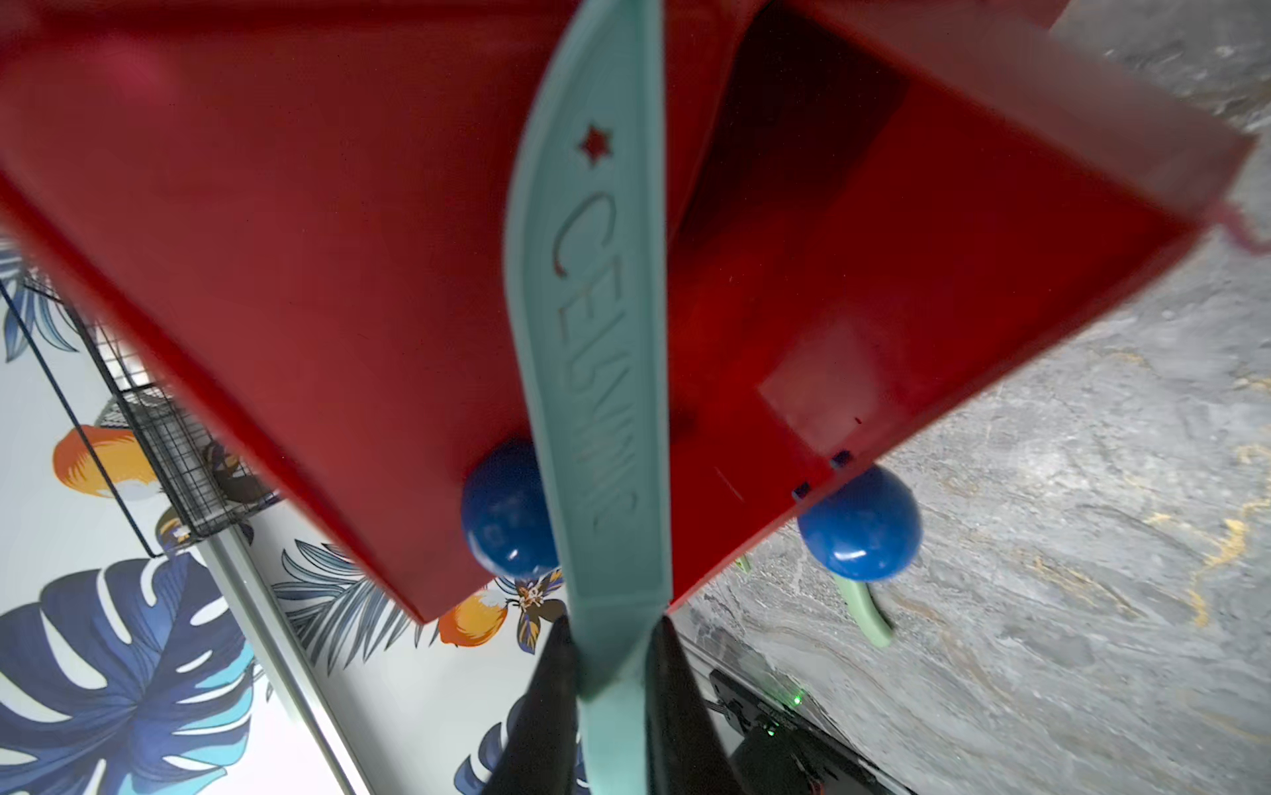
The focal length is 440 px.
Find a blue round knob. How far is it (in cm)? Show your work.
Position in the image: (862, 528)
Endpoints: (821, 562), (913, 499)
Size in the image = √((913 − 821)² + (562 − 499)²) = 112 px
Actual size ≈ 2.5 cm
Depth = focal length × actual size ÷ size in the image = 440 × 2.5 ÷ 112 = 9.8 cm
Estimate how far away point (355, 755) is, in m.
0.515
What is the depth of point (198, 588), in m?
0.463
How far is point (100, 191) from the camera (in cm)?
3.9
